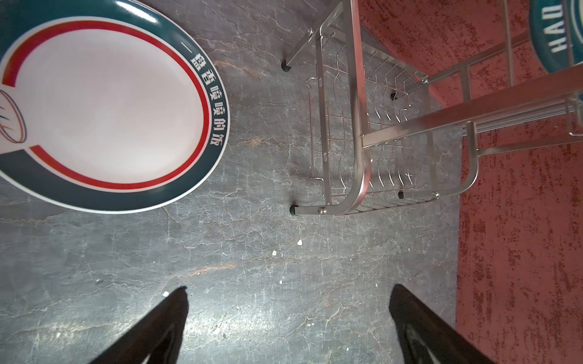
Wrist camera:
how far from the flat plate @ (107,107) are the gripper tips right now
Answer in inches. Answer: 9.3 in
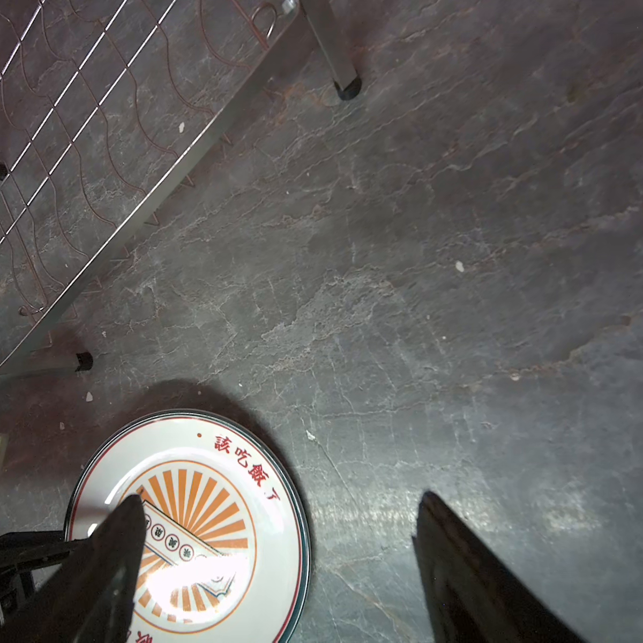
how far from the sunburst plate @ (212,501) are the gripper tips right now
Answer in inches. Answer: 8.2 in
